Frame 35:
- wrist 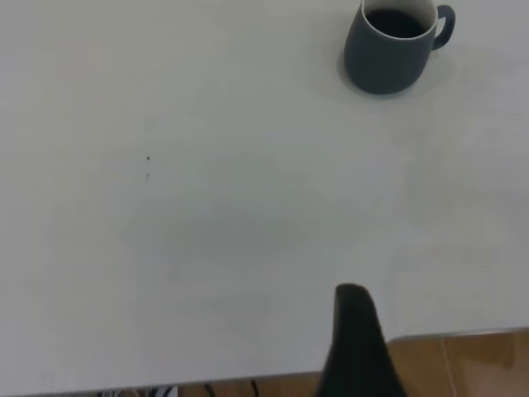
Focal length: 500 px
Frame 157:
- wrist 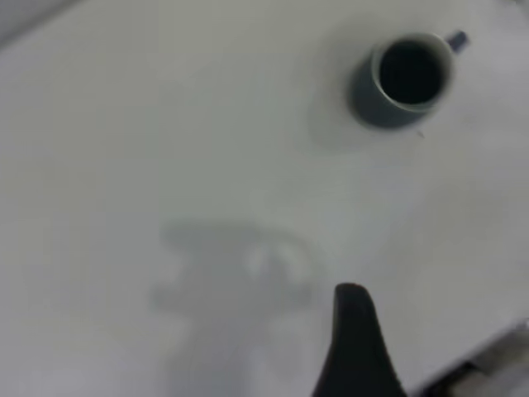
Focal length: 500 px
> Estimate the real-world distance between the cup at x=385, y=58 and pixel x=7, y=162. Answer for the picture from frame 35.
41.5 cm
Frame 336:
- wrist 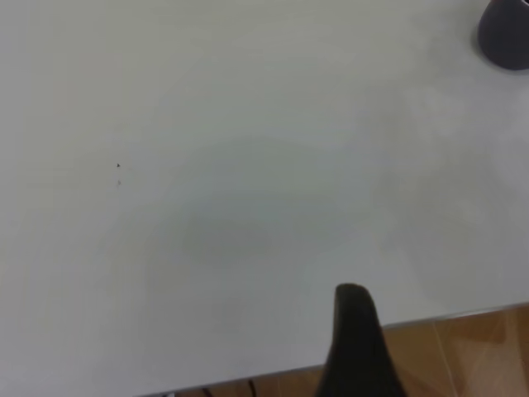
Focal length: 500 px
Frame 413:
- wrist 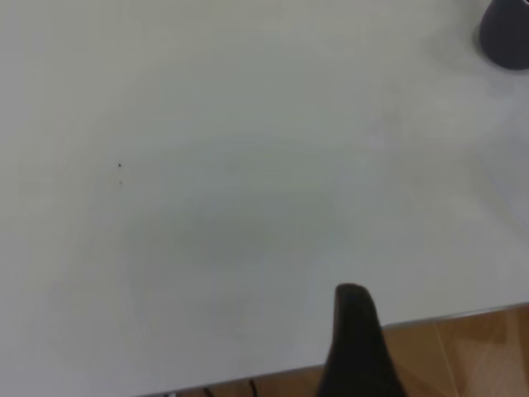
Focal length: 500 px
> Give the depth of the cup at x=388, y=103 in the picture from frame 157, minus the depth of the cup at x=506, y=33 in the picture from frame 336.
-8.2 cm
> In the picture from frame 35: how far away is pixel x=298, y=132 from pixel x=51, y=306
30.9 cm
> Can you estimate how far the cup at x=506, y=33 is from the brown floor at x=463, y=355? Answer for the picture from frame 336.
108.3 cm
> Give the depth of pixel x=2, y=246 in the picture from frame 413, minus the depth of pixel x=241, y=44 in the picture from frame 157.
-8.1 cm
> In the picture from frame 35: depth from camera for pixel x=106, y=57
61.1 cm
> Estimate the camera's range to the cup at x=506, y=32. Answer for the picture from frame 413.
57.4 cm
